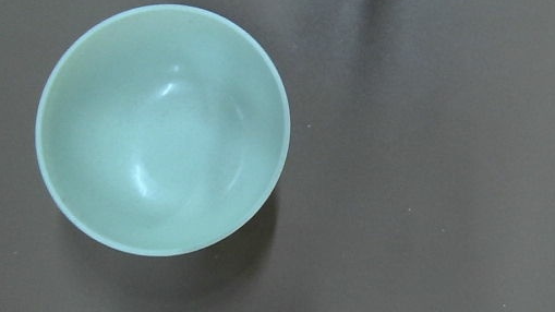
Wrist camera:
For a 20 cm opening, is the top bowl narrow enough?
Yes.
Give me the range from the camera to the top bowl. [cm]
The top bowl appears at a camera distance of 32.0 cm.
